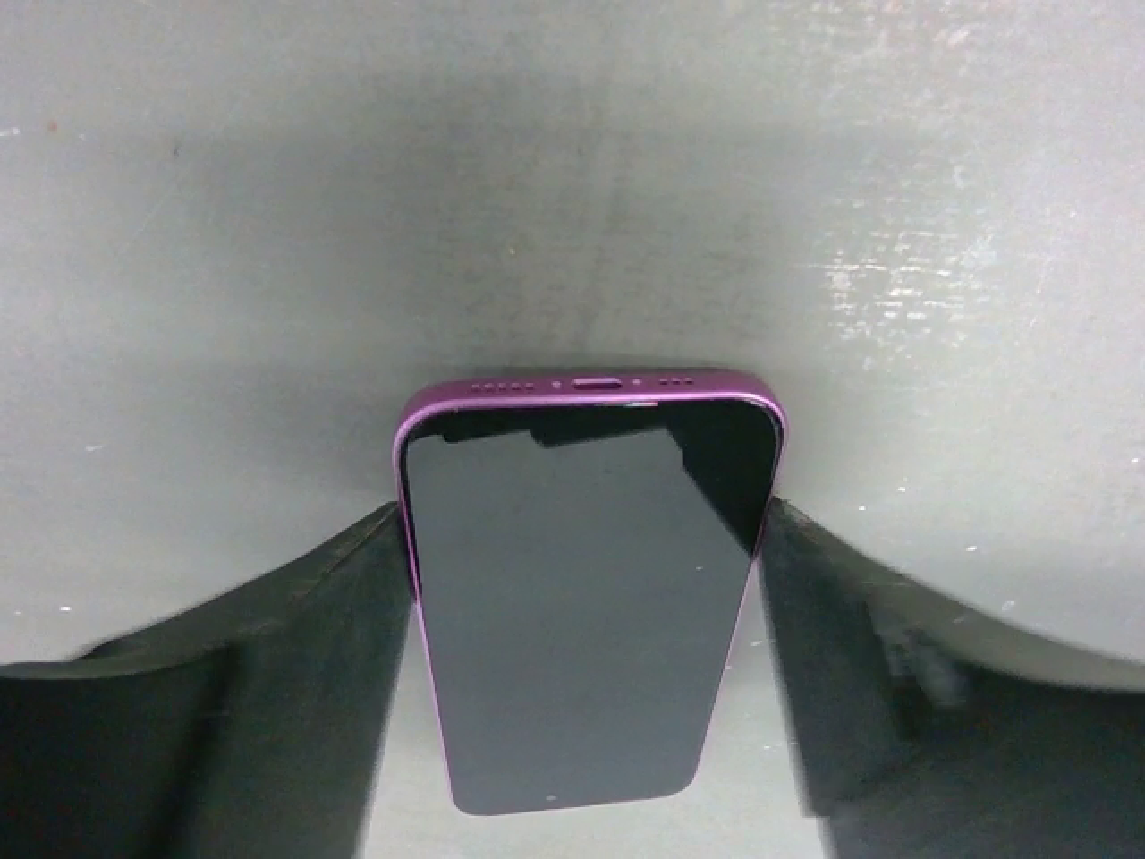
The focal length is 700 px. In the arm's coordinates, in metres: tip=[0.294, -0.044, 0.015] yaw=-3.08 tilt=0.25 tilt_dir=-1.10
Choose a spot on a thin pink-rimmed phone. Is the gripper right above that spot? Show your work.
Thin pink-rimmed phone: pixel (582, 509)
Where the gripper would land: (586, 520)
Offset right in the image ≈ -0.001 m
Offset up in the image ≈ 0.008 m
Image right, in the arm's axes = (cos(yaw), sin(yaw)) = (cos(-3.08), sin(-3.08)) = (-0.998, -0.062)
Image up, in the arm's axes = (-sin(yaw), cos(yaw)) = (0.062, -0.998)
Move = offset right * image right + offset up * image up = -0.001 * (-0.998, -0.062) + 0.008 * (0.062, -0.998) = (0.001, -0.008) m
Goal = tip + move = (0.294, -0.044) + (0.001, -0.008) = (0.295, -0.052) m
Distance to move = sqrt(0.001^2 + (-0.008)^2) = 0.008 m
Lined up (within 0.02 m)? 0.008 < 0.02, so yes
